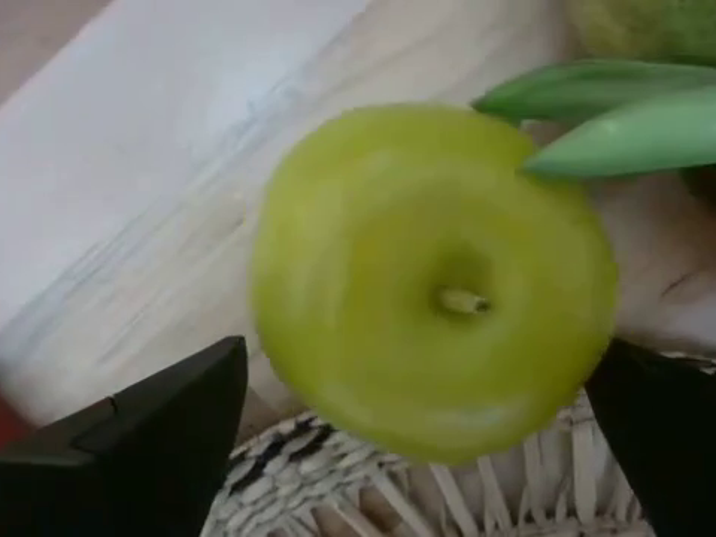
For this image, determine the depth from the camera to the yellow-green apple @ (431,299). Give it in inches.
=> 3.2
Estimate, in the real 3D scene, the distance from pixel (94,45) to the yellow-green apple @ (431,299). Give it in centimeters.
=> 12.0
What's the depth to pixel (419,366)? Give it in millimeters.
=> 80
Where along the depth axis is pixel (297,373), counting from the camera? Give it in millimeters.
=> 85
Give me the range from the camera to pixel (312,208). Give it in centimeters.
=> 8.2
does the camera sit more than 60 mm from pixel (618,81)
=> Yes
